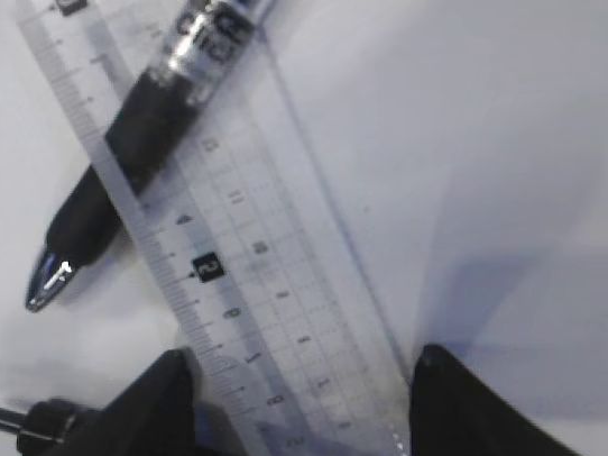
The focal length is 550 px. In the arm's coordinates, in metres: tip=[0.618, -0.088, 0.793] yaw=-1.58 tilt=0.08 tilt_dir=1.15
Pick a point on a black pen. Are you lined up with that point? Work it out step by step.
Black pen: at (153, 135)
Going straight down, the gripper lands at: (300, 359)
Offset right in the picture: about -0.029 m
Offset up in the picture: about 0.049 m
Picture right, in the arm's axes = (cos(yaw), sin(yaw)) = (cos(-1.58), sin(-1.58)) = (-0.009, -1.000)
Picture up, in the arm's axes = (-sin(yaw), cos(yaw)) = (1.000, -0.009)
Move = offset right * picture right + offset up * picture up = -0.029 * (-0.009, -1.000) + 0.049 * (1.000, -0.009) = (0.049, 0.029) m
Goal = tip + move = (0.618, -0.088) + (0.049, 0.029) = (0.667, -0.059) m
Distance to move = sqrt(0.049^2 + 0.029^2) = 0.057 m
Lined up (within 0.02 m)? 0.057 >= 0.02, so no
